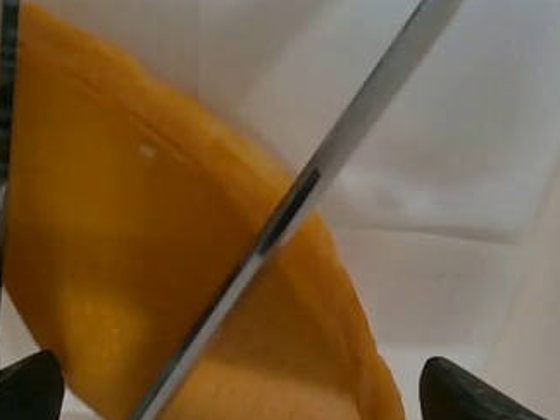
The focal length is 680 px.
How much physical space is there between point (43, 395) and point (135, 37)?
0.254 feet

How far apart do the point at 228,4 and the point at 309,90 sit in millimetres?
25

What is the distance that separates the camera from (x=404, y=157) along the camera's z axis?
164mm

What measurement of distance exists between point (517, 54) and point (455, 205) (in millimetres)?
39

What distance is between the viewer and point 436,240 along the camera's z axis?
0.177 meters

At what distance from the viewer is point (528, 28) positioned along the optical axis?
14.9 cm

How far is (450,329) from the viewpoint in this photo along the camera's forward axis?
0.190m

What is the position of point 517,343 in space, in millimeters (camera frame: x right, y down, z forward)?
(69, 39, 193)

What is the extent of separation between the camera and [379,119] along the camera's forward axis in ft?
0.521

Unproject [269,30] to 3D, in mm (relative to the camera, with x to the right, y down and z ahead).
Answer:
(-2, -37, 148)

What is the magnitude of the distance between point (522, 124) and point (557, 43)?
0.019 m

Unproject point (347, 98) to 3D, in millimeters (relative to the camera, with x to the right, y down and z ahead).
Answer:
(15, -24, 156)

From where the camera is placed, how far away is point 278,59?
15.1cm

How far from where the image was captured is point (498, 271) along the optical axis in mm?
183

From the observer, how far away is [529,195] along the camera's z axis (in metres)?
0.171

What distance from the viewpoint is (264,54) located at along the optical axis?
15.0cm
